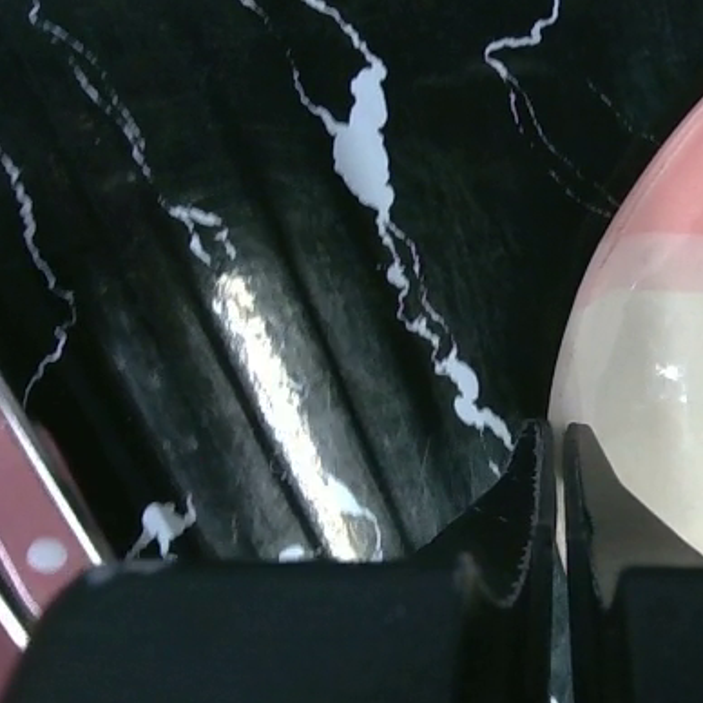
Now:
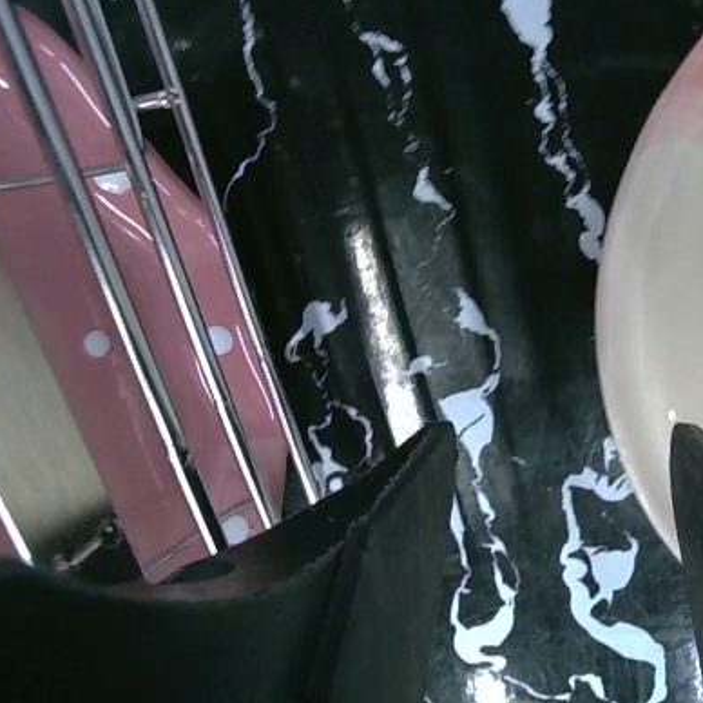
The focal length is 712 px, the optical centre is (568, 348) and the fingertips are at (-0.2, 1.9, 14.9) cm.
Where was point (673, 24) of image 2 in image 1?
[526, 173]
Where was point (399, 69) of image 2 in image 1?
[223, 244]
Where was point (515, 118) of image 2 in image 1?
[367, 285]
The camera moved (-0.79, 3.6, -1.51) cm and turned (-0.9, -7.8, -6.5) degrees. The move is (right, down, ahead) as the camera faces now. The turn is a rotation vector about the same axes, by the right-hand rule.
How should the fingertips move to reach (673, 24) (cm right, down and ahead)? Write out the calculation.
Same point in image 1: (526, 173)
Lens distortion: small
With the camera's turn undone = (526, 173) rotated by (0.9, 7.8, 6.5) degrees = (644, 162)
Parallax in y = 162 − 24 = 138 px
Pixels from centre = 162 − 348 = -186 px
Depth = (focal length × move down − pixels from centre × move ahead) ÷ parallax = (712 × 3.6 − (-186) × (-1.51)) ÷ 138 = (2563.2 − 280.86) ÷ 138 = 2282.34 ÷ 138 = 16.5 cm
Right of the camera = (x − centre x) × depth ÷ focal length = (673 − 568) × 16.5 ÷ 712 = 2.4 cm
Down from the camera = (y − centre y) × depth ÷ focal length = (24 − 348) × 16.5 ÷ 712 = -7.5 cm
From the fingertips = (right, down, depth) − fingertips = (2.4, -7.5, 16.5) − (-0.2, 1.9, 14.9) = (2.6, -9.4, 1.6) cm
If I closed now, would that point be between the fingertips? no
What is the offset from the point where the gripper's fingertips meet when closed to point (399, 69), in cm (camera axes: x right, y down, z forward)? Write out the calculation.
Same point in image 1: (223, 244)
Lens distortion: small
With the camera's turn undone = (223, 244) rotated by (0.9, 7.8, 6.5) degrees = (349, 207)
Parallax in y = 207 − 69 = 138 px
Pixels from centre = 207 − 348 = -141 px
Depth = (focal length × move down − pixels from centre × move ahead) ÷ parallax = (712 × 3.6 − (-141) × (-1.51)) ÷ 138 = (2563.2 − 212.91) ÷ 138 = 2350.29 ÷ 138 = 17.0 cm
Right of the camera = (x − centre x) × depth ÷ focal length = (399 − 568) × 17.0 ÷ 712 = -4.0 cm
Down from the camera = (y − centre y) × depth ÷ focal length = (69 − 348) × 17.0 ÷ 712 = -6.7 cm
From the fingertips = (right, down, depth) − fingertips = (-4.0, -6.7, 17.0) − (-0.2, 1.9, 14.9) = (-3.8, -8.6, 2.1) cm
If I closed now, would that point be between the fingertips? no
